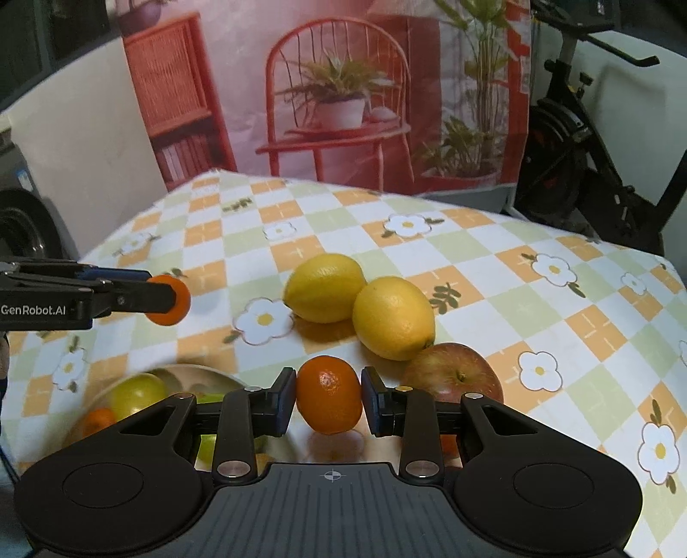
[INFO] sensor-to-point <123, 69> distance: 71.6 centimetres
[INFO] point <228, 63> depth estimate: 61.6 centimetres
[INFO] point <113, 510> observed depth: 3.7 centimetres
[INFO] point <220, 448> depth from viewpoint: 6.4 centimetres
